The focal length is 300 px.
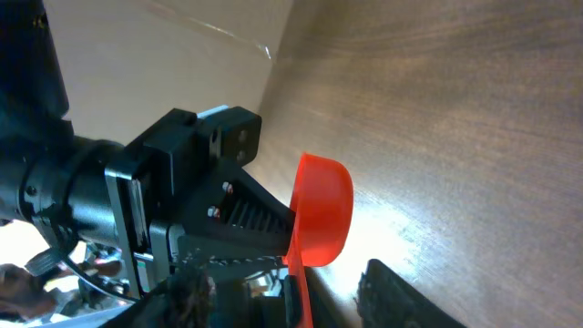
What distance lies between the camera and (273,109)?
72.1 cm

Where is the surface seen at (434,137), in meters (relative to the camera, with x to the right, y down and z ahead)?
(0.140, -0.026, 0.285)

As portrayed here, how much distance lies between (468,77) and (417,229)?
14.6 centimetres

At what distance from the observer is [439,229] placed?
25.7 cm

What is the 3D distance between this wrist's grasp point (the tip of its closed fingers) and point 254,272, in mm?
67

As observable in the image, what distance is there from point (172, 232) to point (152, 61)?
0.713m

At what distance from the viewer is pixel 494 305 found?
0.206 m

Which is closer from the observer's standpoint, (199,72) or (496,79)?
(496,79)

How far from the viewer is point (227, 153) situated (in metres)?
0.197

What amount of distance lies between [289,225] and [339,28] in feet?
1.474

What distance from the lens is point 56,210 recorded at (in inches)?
5.63

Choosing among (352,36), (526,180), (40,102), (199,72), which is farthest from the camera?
(199,72)

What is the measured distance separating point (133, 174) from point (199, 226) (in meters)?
0.038

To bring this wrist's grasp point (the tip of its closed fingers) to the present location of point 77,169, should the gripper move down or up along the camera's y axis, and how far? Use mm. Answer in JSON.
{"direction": "up", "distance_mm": 32}

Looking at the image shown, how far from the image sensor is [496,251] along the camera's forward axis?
0.697ft

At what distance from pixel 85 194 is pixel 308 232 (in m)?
0.111

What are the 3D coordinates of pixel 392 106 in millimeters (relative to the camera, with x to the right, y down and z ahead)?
(122, -68, 348)

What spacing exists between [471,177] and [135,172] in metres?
0.246

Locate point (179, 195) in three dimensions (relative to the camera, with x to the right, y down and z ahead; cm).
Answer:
(-5.5, 1.6, 14.9)

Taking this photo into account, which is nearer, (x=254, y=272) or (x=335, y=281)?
(x=254, y=272)

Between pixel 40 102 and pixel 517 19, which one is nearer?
pixel 40 102

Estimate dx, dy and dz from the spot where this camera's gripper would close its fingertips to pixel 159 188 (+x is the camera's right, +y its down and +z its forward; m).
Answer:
(-0.062, -0.023, 0.046)

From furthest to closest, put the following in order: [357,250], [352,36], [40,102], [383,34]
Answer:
1. [352,36]
2. [383,34]
3. [357,250]
4. [40,102]

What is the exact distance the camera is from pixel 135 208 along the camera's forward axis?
0.435 feet

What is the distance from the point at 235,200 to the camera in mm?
170

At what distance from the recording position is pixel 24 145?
0.487 ft

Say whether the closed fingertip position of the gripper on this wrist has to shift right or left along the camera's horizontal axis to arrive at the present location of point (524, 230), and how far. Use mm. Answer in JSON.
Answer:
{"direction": "right", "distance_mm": 162}
